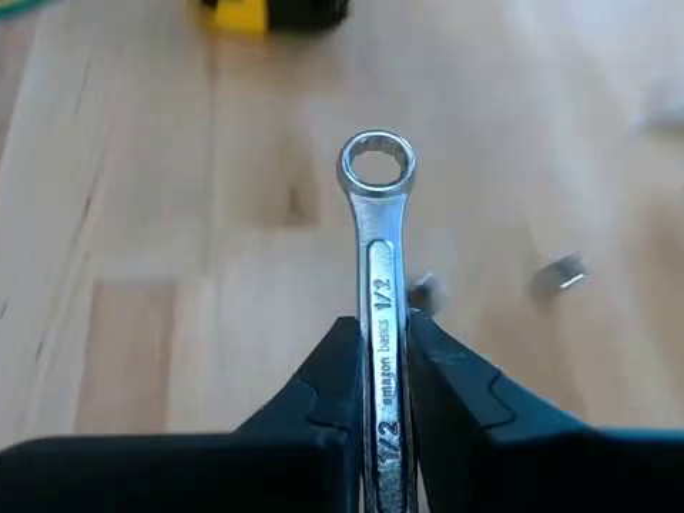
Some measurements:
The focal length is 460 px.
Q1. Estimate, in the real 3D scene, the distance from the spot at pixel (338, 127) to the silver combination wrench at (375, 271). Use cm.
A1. 13.9 centimetres

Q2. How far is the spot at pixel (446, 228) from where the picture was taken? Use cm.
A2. 19.8 centimetres

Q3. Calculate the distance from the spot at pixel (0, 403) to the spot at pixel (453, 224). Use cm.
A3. 18.0 centimetres

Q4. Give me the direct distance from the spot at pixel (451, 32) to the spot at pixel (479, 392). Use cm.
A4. 23.2 centimetres

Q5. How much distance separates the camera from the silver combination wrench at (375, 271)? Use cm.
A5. 9.1 centimetres

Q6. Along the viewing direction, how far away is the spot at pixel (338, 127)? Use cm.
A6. 21.4 centimetres

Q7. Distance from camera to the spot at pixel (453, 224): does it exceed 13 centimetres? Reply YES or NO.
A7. YES

